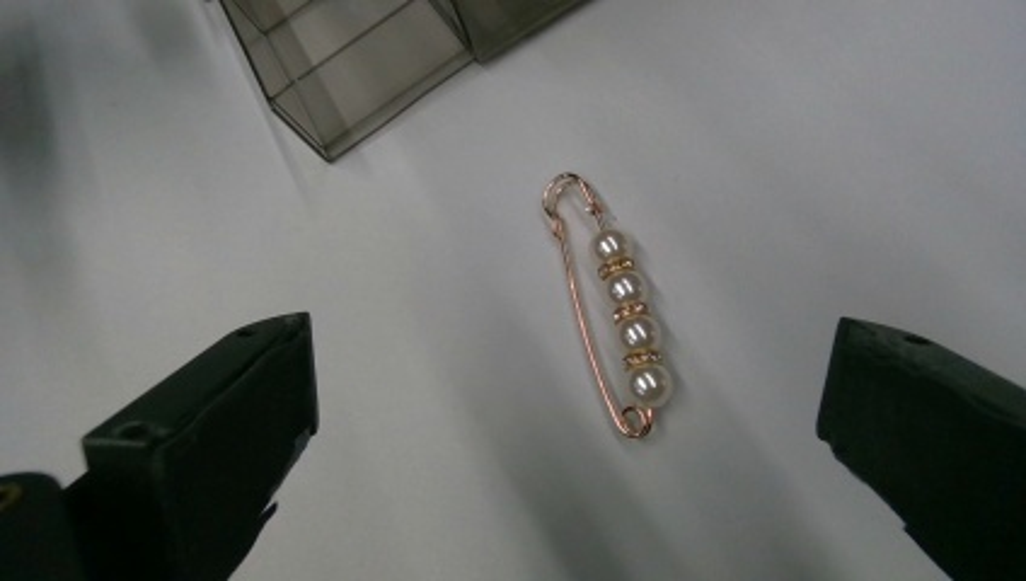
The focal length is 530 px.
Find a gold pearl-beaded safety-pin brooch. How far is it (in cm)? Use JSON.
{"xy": [649, 386], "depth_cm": 12.9}
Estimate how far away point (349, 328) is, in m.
0.16
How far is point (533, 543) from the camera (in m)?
0.13
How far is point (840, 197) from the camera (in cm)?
13.9
